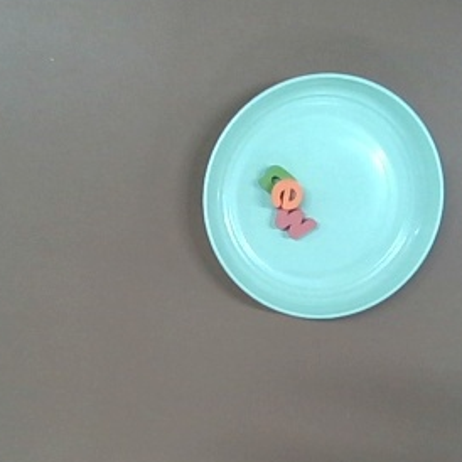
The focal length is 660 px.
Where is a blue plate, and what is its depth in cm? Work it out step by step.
Pixel: (361, 155)
Endpoints: (322, 75), (322, 317)
Span in the image = 317 - 75 = 242 px
Real span ≈ 19.7 cm
Distance = focal length × real span / span in the image = 660 × 19.7 / 242 = 53.7 cm
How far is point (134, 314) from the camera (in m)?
0.579
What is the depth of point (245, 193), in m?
0.549
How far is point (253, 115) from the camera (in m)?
0.525
